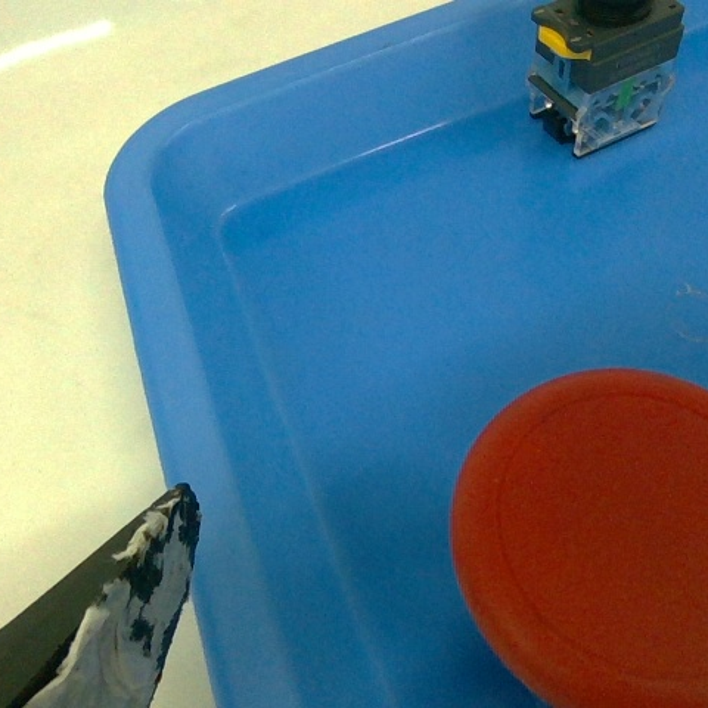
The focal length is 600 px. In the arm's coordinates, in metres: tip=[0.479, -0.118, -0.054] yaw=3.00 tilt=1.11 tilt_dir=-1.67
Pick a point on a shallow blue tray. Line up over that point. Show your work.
Shallow blue tray: at (363, 254)
Spot straight below the gripper: (448, 558)
Offset right in the image ≈ -0.019 m
Offset up in the image ≈ 0.093 m
Image right, in the arm's axes = (cos(yaw), sin(yaw)) = (cos(3.00), sin(3.00)) = (-0.990, 0.141)
Image up, in the arm's axes = (-sin(yaw), cos(yaw)) = (-0.141, -0.990)
Move = offset right × image right + offset up × image up = -0.019 × (-0.990, 0.141) + 0.093 × (-0.141, -0.990) = (0.006, -0.095) m
New position = tip + move = (0.479, -0.118) + (0.006, -0.095) = (0.485, -0.213) m
Length of the move = √(0.006² + (-0.095)²) = 0.095 m
Lined up before moving (within 0.02 m)? 0.095 ≥ 0.02, so no
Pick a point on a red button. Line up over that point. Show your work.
Red button: at (642, 539)
Spot straight below the gripper: (448, 558)
Offset right in the image ≈ 0.021 m
Offset up in the image ≈ -0.016 m (as if seen from straight overhead; perspective puts the point's pixel above the landing spot)
Image right, in the arm's axes = (cos(yaw), sin(yaw)) = (cos(3.00), sin(3.00)) = (-0.990, 0.141)
Image up, in the arm's axes = (-sin(yaw), cos(yaw)) = (-0.141, -0.990)
Move = offset right × image right + offset up × image up = 0.021 × (-0.990, 0.141) + (-0.016) × (-0.141, -0.990) = (-0.019, 0.019) m
New position = tip + move = (0.479, -0.118) + (-0.019, 0.019) = (0.460, -0.099) m
Length of the move = √((-0.019)² + 0.019²) = 0.027 m
Lined up before moving (within 0.02 m)? 0.027 ≥ 0.02, so no
